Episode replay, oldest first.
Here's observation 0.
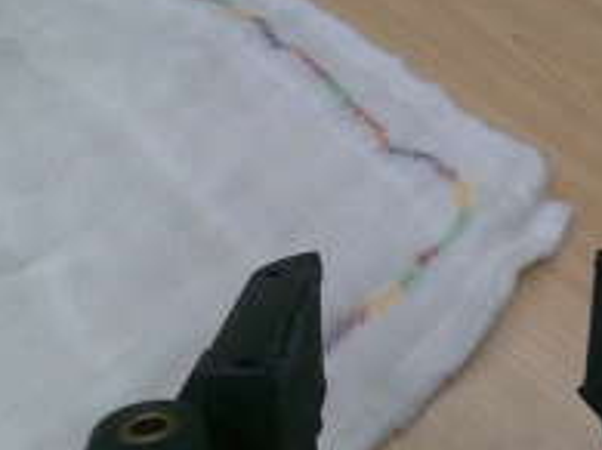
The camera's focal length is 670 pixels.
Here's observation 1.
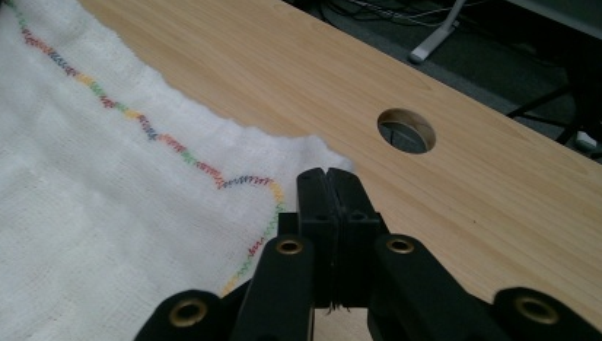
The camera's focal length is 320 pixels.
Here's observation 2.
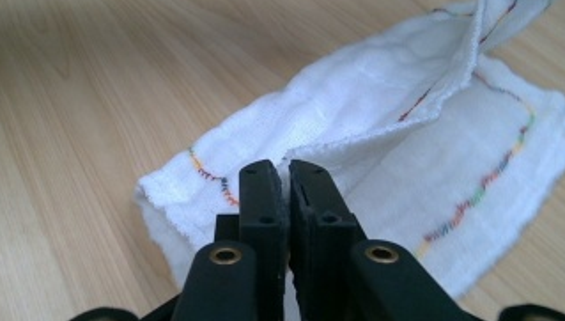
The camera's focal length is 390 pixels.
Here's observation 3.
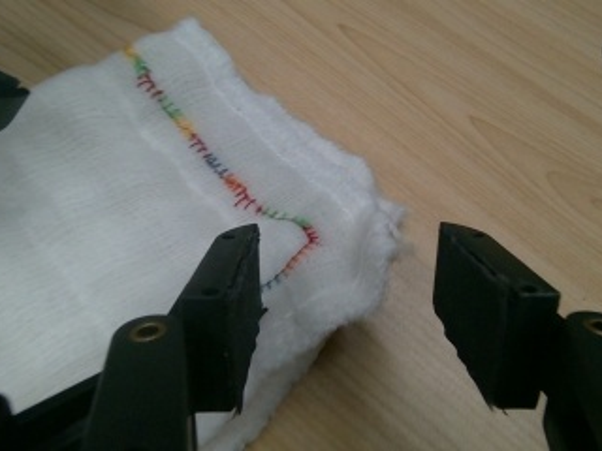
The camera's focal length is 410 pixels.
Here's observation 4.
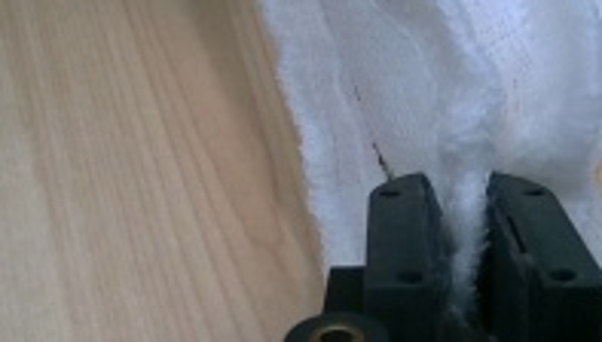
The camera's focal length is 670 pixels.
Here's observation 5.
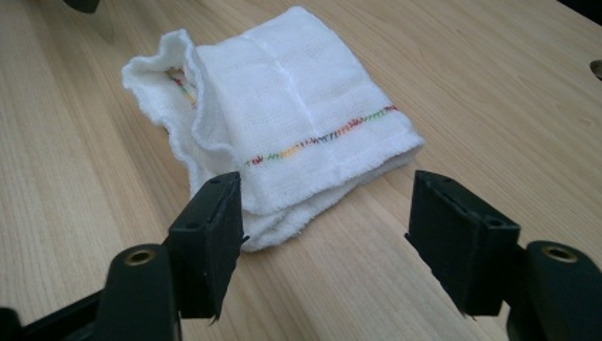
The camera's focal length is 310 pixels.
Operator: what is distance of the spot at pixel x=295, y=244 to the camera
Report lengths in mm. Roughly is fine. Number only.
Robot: 164
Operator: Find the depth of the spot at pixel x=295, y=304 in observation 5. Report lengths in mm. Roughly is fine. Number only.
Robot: 148
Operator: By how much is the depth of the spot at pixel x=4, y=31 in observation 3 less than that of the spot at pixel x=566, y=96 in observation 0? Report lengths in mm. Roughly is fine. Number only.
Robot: 57
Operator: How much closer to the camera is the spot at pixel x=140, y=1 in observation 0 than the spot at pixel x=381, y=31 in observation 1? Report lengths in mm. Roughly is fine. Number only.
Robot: 1383
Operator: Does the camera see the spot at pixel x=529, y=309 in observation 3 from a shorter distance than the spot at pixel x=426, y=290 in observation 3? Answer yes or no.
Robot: Yes.
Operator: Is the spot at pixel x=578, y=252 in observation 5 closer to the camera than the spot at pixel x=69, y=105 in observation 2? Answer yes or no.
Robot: Yes.
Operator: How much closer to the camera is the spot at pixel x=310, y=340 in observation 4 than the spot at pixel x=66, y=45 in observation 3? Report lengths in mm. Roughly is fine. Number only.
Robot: 108
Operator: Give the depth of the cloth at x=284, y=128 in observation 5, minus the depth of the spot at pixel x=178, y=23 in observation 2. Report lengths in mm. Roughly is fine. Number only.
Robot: -95
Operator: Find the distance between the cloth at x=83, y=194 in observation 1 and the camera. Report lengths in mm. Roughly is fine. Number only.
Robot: 184
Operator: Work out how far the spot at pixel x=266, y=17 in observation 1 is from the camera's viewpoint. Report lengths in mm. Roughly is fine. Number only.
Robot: 326
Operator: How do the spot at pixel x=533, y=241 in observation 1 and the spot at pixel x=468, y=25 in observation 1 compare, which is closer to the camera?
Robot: spot at pixel x=533, y=241 in observation 1
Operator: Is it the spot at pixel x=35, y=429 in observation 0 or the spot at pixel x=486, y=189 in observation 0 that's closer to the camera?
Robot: spot at pixel x=35, y=429 in observation 0
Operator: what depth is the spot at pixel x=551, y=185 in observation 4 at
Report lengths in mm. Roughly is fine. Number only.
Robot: 95
